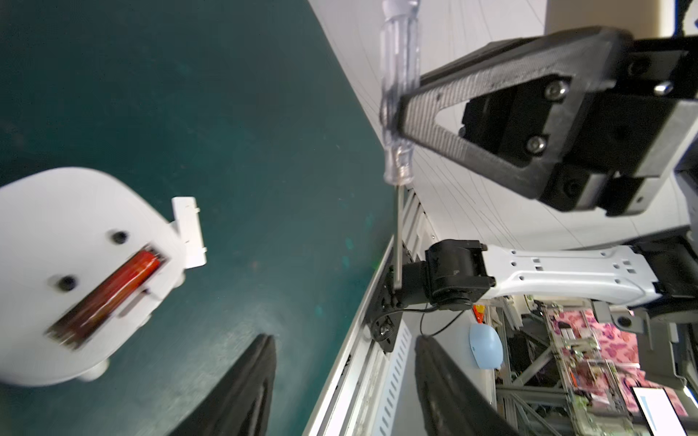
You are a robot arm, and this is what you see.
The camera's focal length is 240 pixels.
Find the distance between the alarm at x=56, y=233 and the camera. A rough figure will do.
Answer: Roughly 12 cm.
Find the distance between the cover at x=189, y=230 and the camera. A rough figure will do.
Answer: Roughly 20 cm.
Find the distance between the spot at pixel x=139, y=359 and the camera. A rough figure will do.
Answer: Roughly 16 cm.
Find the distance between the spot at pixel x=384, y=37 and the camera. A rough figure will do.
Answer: Roughly 9 cm.
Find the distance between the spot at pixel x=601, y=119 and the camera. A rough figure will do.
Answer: Roughly 9 cm.
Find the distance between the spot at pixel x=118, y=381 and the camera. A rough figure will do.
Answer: Roughly 15 cm.
